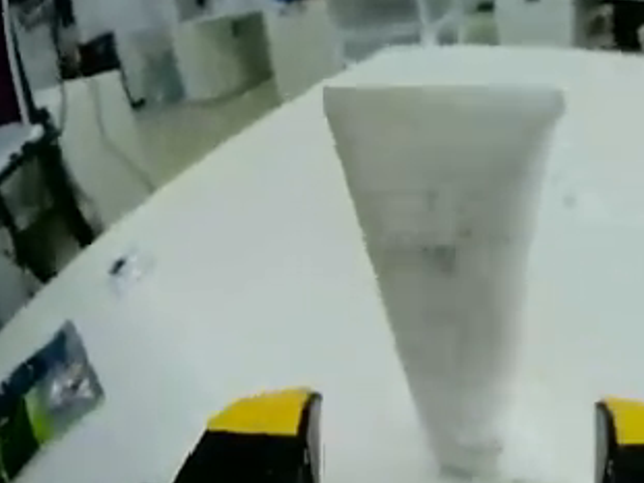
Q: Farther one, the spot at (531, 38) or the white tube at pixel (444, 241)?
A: the spot at (531, 38)
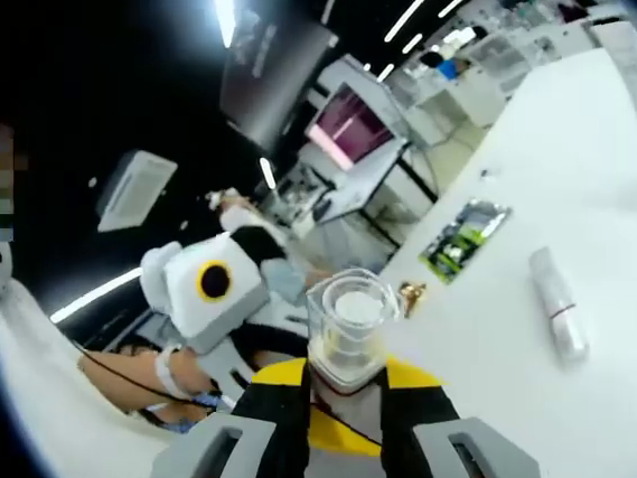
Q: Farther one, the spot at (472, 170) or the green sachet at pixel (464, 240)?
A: the spot at (472, 170)
